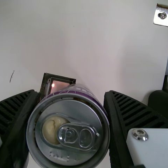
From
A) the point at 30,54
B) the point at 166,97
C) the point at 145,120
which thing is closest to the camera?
the point at 145,120

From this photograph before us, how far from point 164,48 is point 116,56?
9.3cm

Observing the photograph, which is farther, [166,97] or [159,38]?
[159,38]

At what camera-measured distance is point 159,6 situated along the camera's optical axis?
0.256 meters

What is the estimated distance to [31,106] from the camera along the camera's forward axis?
102 millimetres

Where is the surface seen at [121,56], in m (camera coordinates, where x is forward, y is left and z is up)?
(0.254, -0.069, 0.051)

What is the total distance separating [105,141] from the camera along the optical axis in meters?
0.094

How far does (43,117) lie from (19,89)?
17.7 cm

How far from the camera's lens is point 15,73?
24.4 cm

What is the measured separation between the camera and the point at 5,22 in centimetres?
24.0

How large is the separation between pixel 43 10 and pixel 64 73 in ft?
0.397

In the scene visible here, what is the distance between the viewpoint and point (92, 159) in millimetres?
93

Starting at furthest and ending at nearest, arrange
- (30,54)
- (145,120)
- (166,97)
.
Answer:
(30,54), (166,97), (145,120)

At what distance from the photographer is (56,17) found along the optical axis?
0.245 m

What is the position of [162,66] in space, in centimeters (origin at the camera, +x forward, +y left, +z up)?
(25.9, -14.9, 3.3)

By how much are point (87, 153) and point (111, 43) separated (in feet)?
0.680

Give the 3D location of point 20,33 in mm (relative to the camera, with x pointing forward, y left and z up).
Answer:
(242, 116, 92)

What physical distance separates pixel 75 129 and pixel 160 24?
0.267 metres

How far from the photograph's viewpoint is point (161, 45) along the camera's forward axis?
0.258 meters

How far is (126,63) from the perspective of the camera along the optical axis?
25.5 cm

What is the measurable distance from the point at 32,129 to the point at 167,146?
0.079m

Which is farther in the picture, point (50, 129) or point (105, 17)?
point (105, 17)

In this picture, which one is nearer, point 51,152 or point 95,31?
point 51,152
